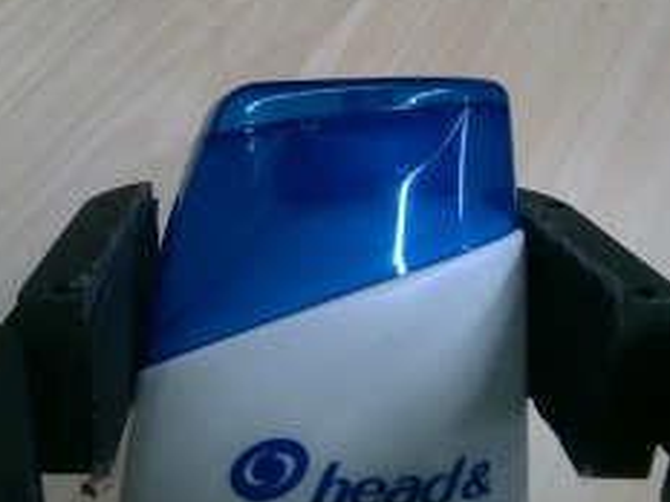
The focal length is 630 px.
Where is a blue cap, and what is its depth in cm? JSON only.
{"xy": [347, 186], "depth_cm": 8.1}
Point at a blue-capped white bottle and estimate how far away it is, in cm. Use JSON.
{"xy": [327, 422], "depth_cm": 7.7}
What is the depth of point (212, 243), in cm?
8.2
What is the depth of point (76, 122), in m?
0.177
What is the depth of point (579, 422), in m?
0.076
